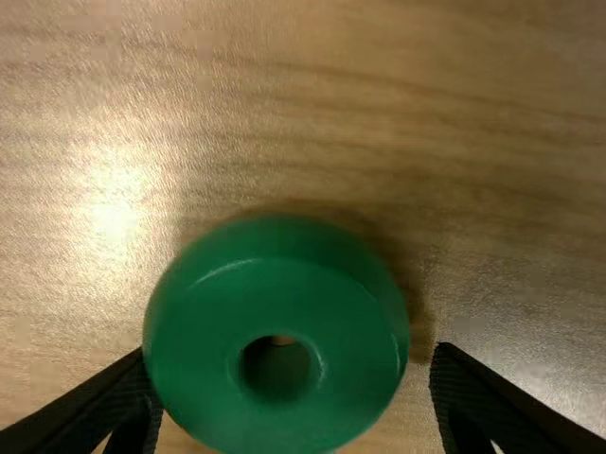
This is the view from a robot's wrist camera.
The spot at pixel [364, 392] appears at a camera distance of 8cm.
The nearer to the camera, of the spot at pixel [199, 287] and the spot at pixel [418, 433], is the spot at pixel [199, 287].
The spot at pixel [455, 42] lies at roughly 7cm from the camera.
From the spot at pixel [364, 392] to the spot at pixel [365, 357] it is 1cm.
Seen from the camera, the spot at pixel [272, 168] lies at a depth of 8cm.
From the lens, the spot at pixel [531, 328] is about 9cm away.
